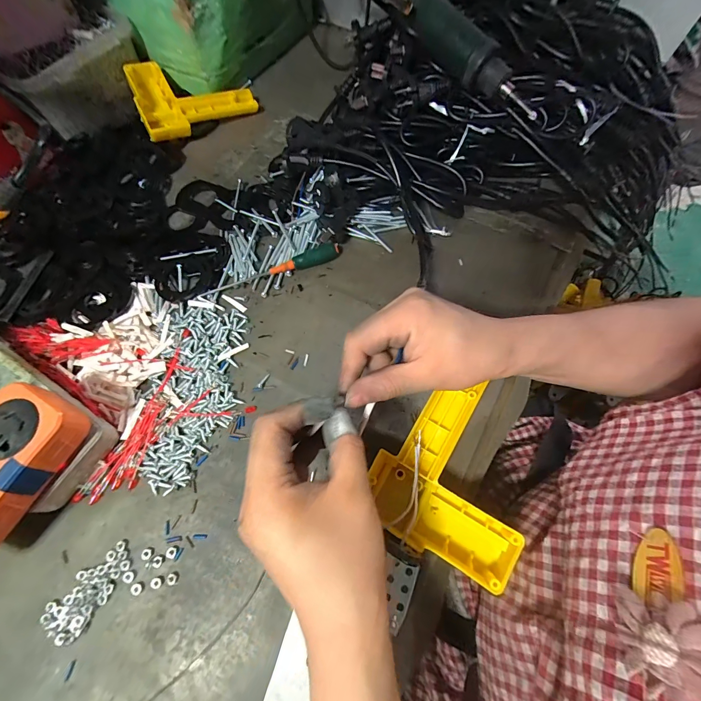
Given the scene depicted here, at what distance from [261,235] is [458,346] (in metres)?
0.29

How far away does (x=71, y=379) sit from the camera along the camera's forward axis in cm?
31.9

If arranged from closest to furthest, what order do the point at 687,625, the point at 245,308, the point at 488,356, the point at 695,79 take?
the point at 687,625 < the point at 488,356 < the point at 245,308 < the point at 695,79

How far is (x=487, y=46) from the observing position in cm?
36.6

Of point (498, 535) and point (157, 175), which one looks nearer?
point (498, 535)

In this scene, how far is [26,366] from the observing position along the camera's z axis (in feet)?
1.04

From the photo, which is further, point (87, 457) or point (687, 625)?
point (87, 457)

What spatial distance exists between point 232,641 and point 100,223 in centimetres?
44.0

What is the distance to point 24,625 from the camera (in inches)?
9.84

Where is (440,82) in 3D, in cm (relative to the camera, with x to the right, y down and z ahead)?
(10.4, -31.0, 39.0)

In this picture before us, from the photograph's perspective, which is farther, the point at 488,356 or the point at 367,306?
the point at 367,306

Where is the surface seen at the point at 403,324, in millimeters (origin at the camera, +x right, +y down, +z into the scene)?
(31, -15, 196)

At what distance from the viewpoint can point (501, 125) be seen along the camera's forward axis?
1.305ft

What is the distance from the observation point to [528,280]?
1.190 ft

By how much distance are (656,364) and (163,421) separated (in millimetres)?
403

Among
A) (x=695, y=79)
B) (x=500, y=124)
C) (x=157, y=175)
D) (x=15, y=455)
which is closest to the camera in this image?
(x=15, y=455)

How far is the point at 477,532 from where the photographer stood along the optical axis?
25.7 cm

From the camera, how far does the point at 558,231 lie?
39.3 cm

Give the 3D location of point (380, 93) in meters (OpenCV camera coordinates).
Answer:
(0.037, -0.312, 0.408)

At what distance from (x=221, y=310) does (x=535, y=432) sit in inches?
15.82

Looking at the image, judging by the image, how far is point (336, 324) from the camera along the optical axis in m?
0.34

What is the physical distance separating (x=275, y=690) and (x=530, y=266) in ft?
1.40

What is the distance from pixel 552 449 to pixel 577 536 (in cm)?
16.5
